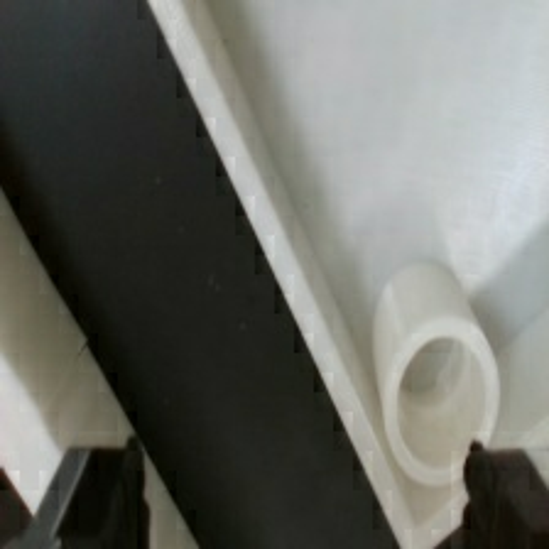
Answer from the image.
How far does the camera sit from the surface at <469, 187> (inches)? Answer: It's 5.0 in away.
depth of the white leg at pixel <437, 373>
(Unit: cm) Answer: The white leg at pixel <437, 373> sits about 14.1 cm away.
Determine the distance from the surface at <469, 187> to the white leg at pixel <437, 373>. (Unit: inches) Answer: They're about 1.6 in apart.
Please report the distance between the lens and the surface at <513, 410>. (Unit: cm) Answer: Roughly 14.1 cm.
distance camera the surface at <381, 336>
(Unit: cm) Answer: Roughly 12.9 cm from the viewpoint.
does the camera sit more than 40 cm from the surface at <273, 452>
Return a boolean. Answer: False
